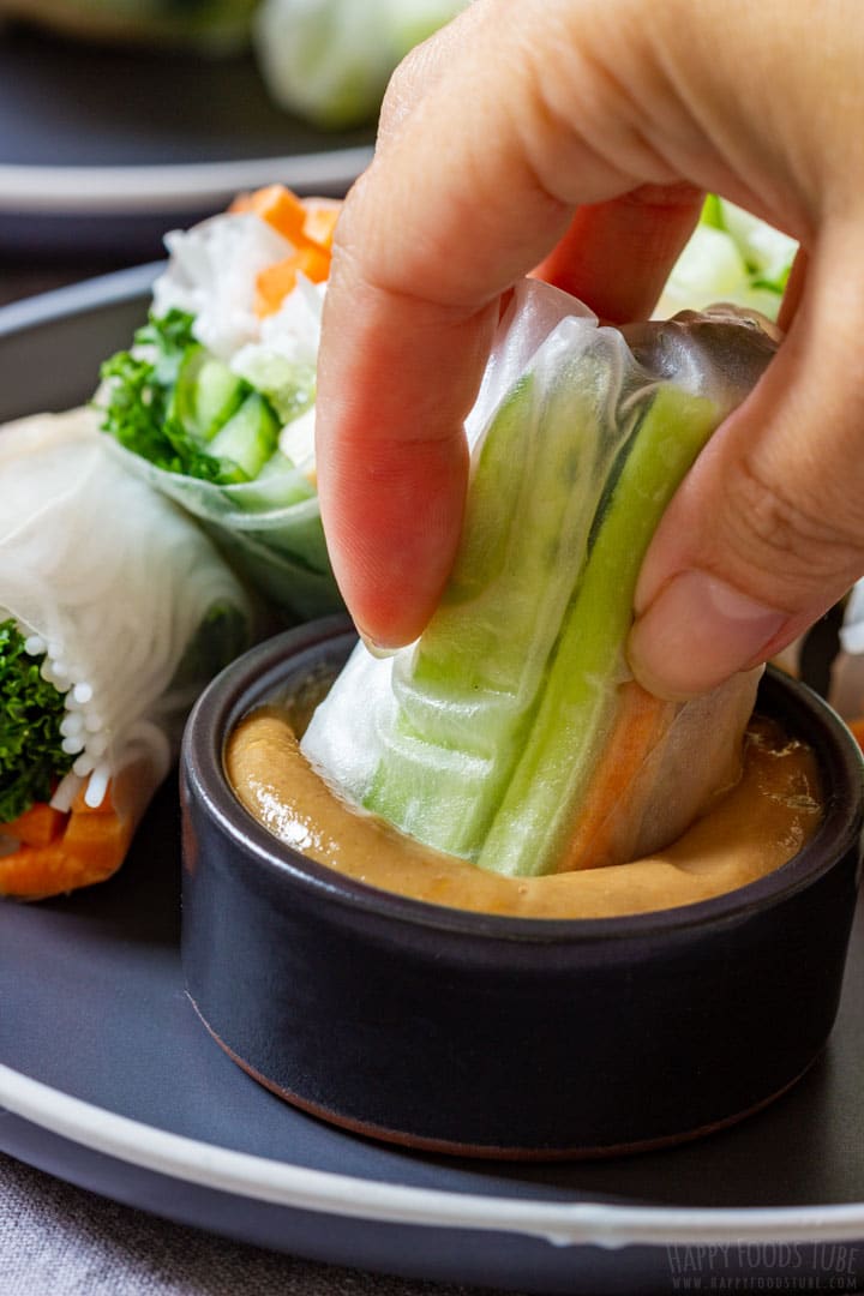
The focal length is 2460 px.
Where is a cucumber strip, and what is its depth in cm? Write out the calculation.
Position in the image: (499, 593)
Edges: (421, 838), (597, 336)
Size in pixels = √((597 − 421)² + (838 − 336)²) = 532 px
True size ≈ 6.0 cm
Distance = focal length × true size / size in pixels = 2460 × 6.0 / 532 = 27.7 cm
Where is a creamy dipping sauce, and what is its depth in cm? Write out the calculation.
Position in the image: (583, 893)
Edges: (241, 799), (801, 846)
Size in pixels = √((801 − 241)² + (846 − 799)²) = 562 px
True size ≈ 6.3 cm
Distance = focal length × true size / size in pixels = 2460 × 6.3 / 562 = 27.6 cm
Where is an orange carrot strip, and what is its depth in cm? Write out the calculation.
Position in the image: (615, 777)
Edges: (575, 869), (648, 693)
Size in pixels = √((648 − 575)² + (869 − 693)²) = 191 px
True size ≈ 2.2 cm
Distance = focal length × true size / size in pixels = 2460 × 2.2 / 191 = 28.3 cm
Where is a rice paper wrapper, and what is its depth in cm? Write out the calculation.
Position in the image: (556, 609)
Edges: (484, 862), (634, 328)
Size in pixels = √((634 − 484)² + (862 − 328)²) = 555 px
True size ≈ 6.3 cm
Distance = focal length × true size / size in pixels = 2460 × 6.3 / 555 = 27.9 cm
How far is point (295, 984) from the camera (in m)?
0.27
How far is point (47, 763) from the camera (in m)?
0.33
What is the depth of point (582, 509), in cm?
27.3
